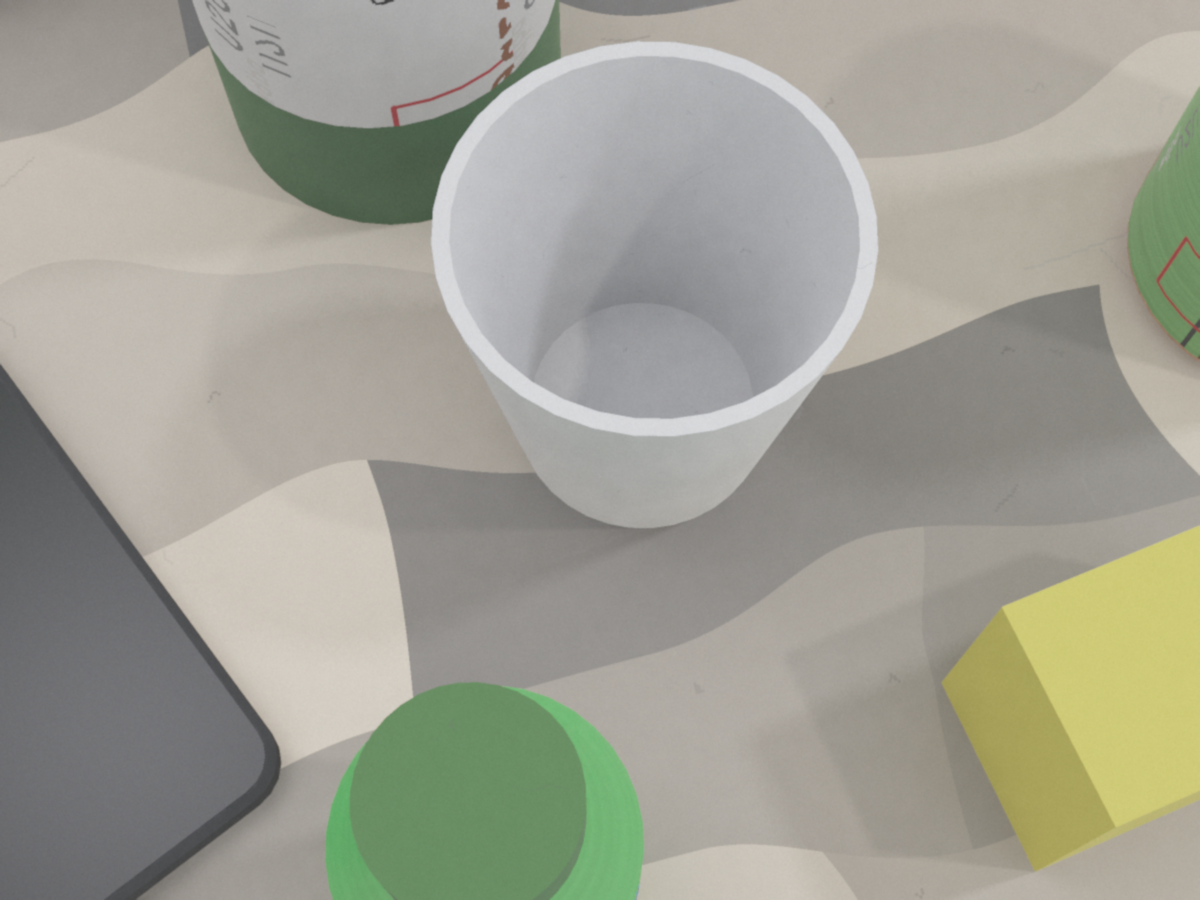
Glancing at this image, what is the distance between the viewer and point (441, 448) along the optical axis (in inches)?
14.16

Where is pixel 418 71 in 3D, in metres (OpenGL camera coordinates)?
(-0.035, 0.073, -0.327)

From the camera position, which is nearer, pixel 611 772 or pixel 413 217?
pixel 611 772

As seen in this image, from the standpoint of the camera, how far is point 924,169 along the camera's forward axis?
38.5 centimetres

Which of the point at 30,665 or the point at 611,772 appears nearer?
the point at 611,772

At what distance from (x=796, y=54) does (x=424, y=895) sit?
246mm

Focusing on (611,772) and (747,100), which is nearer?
(611,772)

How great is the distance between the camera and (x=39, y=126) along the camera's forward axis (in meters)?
0.39

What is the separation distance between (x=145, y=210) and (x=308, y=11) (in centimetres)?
9.2

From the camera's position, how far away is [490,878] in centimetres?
21.1

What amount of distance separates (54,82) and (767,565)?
0.651 ft

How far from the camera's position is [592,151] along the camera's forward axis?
1.054ft

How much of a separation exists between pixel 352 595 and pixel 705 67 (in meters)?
0.13

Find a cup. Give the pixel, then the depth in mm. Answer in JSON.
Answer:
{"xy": [652, 269], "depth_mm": 357}

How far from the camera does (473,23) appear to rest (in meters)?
0.32

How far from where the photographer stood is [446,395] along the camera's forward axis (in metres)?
0.36

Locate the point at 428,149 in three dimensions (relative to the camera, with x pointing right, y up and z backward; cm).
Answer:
(-3.6, 6.2, -35.3)

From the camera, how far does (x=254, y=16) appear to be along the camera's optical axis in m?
0.31
